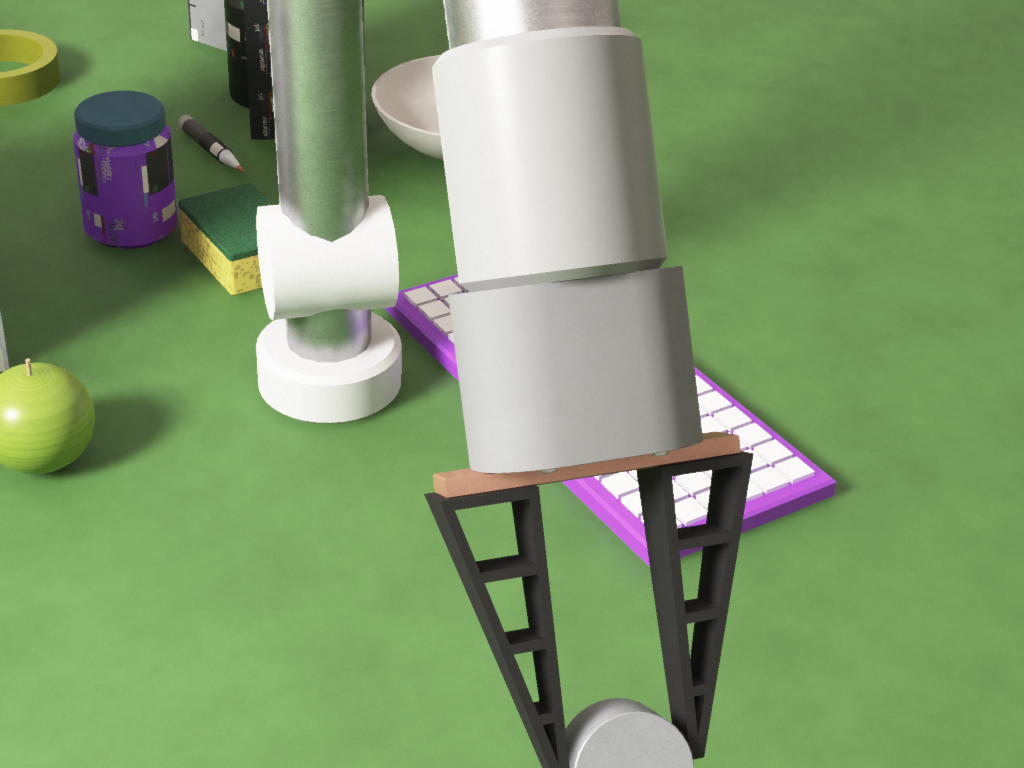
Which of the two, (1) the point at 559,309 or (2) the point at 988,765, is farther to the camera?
(2) the point at 988,765

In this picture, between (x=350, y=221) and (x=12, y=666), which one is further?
(x=350, y=221)

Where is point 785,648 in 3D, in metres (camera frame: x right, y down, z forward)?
(0.141, 0.136, 0.873)

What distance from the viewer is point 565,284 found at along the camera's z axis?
18.94 inches

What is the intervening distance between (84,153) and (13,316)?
0.12 meters

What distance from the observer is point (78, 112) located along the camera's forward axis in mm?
1137

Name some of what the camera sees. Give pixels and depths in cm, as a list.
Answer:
- sponge [225, 234]: 113.3 cm
- marker [208, 141]: 129.0 cm

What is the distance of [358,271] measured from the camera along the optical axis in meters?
0.97

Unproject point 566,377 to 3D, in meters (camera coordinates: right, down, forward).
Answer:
(0.016, -0.002, 0.482)

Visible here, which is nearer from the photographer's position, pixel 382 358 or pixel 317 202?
pixel 317 202

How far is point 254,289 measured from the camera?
1136 mm

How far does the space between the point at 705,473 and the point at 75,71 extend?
2.360ft

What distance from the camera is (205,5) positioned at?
1443 mm

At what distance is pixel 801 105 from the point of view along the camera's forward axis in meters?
1.41

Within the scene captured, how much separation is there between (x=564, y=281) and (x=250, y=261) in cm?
67.1

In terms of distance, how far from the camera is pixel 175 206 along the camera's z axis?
118.6 cm

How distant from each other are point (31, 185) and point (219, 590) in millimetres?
480

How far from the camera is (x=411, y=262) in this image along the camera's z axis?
1.18 metres
